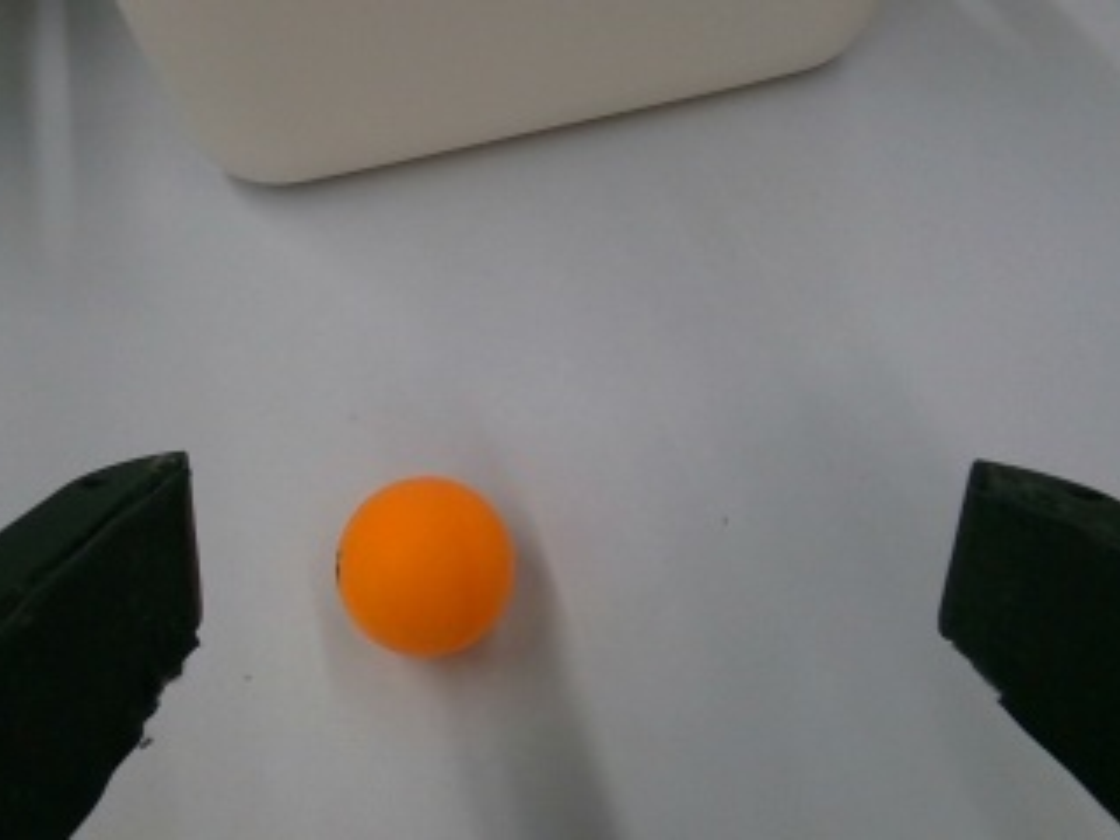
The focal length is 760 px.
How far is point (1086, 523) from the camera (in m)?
0.067
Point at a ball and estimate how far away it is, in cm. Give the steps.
Location: (425, 561)
Endpoints: (337, 567), (516, 567)
Size in pixels = 516 - 337 = 179 px
True size ~ 3.9 cm
Distance from the camera = focal length * true size / size in pixels = 760 * 3.9 / 179 = 16.6 cm
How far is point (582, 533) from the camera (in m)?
0.199
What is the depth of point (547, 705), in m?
0.179
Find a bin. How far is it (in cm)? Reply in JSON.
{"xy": [484, 71], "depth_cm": 22.5}
